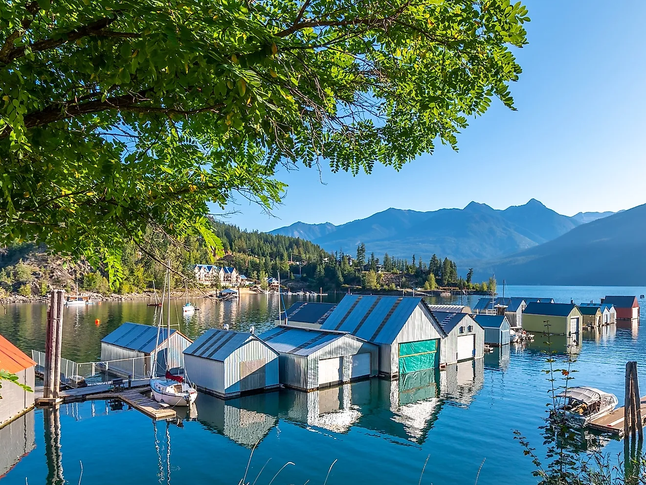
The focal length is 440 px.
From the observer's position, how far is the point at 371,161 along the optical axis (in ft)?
15.5

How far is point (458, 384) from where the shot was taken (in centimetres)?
2693

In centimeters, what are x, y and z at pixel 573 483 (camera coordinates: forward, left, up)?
(539, -354, -340)

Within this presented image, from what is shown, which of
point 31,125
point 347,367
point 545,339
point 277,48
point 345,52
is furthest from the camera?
point 545,339

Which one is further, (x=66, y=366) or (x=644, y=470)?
(x=66, y=366)

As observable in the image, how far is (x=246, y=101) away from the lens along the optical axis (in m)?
2.27

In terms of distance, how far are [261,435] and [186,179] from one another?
54.6 feet

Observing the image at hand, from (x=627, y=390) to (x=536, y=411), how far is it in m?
5.41

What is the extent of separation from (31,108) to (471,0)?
9.11ft

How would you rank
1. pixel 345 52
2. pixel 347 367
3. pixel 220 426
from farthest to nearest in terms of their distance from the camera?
pixel 347 367, pixel 220 426, pixel 345 52

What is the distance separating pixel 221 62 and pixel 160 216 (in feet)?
7.20

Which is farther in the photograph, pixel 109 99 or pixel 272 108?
pixel 109 99

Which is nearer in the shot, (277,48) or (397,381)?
(277,48)

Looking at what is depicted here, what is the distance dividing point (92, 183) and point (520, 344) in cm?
4802

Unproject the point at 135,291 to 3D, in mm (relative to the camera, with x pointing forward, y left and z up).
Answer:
(6005, 2243, -661)

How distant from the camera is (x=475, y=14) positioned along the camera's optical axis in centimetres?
316

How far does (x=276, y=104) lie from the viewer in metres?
2.70

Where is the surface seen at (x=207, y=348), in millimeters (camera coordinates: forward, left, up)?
(26248, 6272, -6178)

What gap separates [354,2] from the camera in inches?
134

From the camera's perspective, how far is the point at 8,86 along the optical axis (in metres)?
2.62

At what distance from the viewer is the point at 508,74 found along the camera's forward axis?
11.3 ft

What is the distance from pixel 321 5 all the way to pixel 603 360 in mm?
40384

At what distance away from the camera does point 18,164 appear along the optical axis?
3.14m
